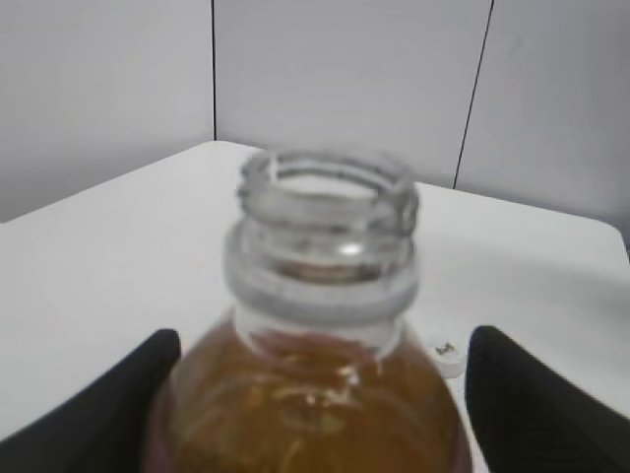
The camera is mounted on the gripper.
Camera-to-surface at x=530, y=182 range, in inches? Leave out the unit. 21.6
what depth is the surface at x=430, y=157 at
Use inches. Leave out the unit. 23.0
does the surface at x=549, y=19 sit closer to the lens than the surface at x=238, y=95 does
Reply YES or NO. YES.
